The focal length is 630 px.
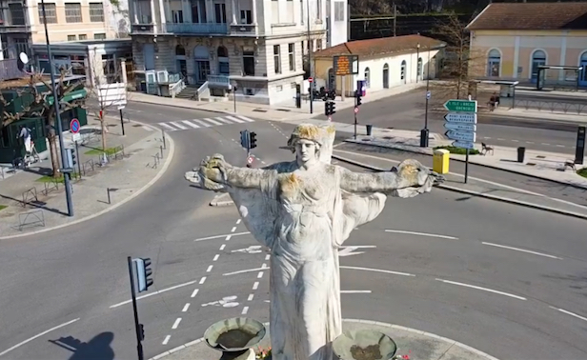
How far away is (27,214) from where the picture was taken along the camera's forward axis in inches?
1019

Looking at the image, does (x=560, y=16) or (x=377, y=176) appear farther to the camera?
(x=560, y=16)

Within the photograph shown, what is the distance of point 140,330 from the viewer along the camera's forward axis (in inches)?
520

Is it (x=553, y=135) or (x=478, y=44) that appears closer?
(x=553, y=135)

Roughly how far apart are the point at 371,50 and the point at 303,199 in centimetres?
5025

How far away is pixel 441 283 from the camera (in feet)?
60.2

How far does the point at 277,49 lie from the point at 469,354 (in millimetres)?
42815

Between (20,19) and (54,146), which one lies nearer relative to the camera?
(54,146)

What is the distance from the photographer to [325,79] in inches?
2211

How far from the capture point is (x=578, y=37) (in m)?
56.1

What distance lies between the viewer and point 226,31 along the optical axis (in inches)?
2135

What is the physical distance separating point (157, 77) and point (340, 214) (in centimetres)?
5226

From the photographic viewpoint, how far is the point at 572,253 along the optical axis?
20.4 m

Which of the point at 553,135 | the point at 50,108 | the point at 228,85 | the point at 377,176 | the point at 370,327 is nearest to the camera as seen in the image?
the point at 377,176

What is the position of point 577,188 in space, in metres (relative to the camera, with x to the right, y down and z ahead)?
(12.53, 0.36, 27.78)

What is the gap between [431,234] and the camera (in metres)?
22.3

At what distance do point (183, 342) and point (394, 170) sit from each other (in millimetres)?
9302

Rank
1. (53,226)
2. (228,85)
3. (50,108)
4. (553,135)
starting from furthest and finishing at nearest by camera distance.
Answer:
(228,85), (553,135), (50,108), (53,226)

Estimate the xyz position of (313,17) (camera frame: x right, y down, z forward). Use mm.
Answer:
(1931, -15311, 59438)

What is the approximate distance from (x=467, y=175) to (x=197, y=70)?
115 feet

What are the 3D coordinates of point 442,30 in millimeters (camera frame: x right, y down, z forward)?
(12628, -12628, 53406)

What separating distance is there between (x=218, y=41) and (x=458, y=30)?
24.1m

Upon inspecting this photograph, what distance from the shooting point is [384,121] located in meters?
44.6
